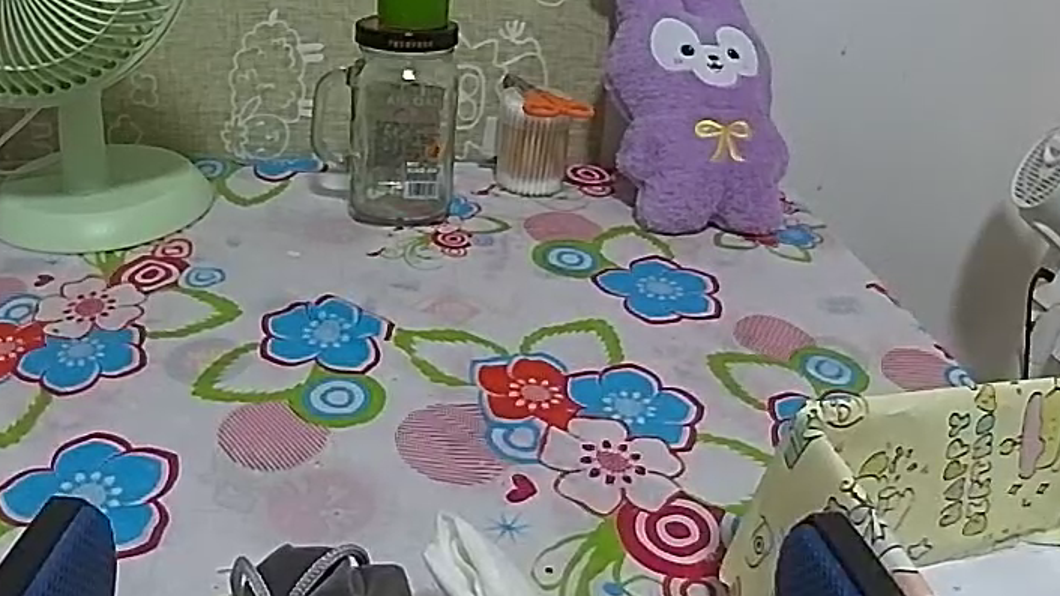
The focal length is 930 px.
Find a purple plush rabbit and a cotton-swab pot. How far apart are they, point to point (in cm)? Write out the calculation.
Purple plush rabbit: pixel (697, 107), depth ≈ 67.7 cm
Cotton-swab pot: pixel (533, 141), depth ≈ 72.3 cm
Difference across the image ≈ 12.3 cm
Depth difference = 72.3 − 67.7 = 4.6 cm
Straight-line distance = √(difference across the image² + depth difference²) = √(12.3² + 4.6²) = 13.1 cm
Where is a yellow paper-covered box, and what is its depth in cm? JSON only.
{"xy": [984, 559], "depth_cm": 35.0}
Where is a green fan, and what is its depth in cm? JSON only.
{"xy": [41, 2], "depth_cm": 49.7}
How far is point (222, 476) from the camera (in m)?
0.410
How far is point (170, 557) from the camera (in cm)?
35.9
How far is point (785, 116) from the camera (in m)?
0.825
